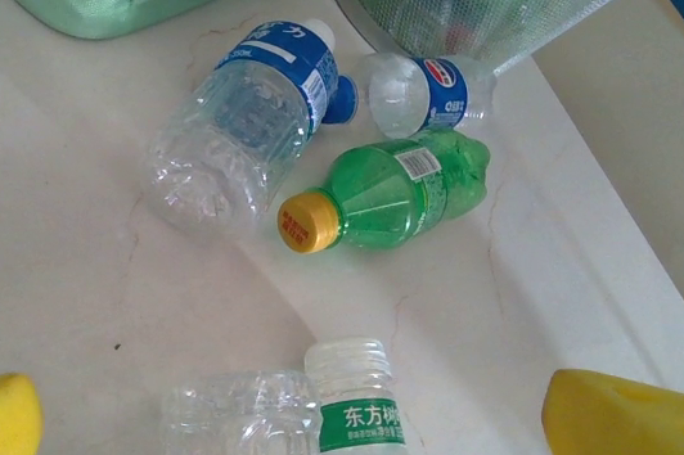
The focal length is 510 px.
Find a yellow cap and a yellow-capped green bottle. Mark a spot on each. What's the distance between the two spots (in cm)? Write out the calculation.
Yellow cap: at (309, 216), depth ~ 24.5 cm
Yellow-capped green bottle: at (388, 190), depth ~ 26.5 cm
Offset in the image plane ~ 4.5 cm
Depth offset = 26.5 - 24.5 = 2.0 cm
Straight-line distance = sqrt(offset in the image plane**2 + depth offset**2) = sqrt(4.5**2 + 2.0**2) = 4.9 cm
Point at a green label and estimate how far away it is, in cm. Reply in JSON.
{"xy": [356, 422], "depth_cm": 21.3}
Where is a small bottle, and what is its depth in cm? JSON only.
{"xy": [412, 95], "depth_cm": 32.9}
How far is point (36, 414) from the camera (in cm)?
9.5
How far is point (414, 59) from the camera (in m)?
0.35
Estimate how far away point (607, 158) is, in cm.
61.9
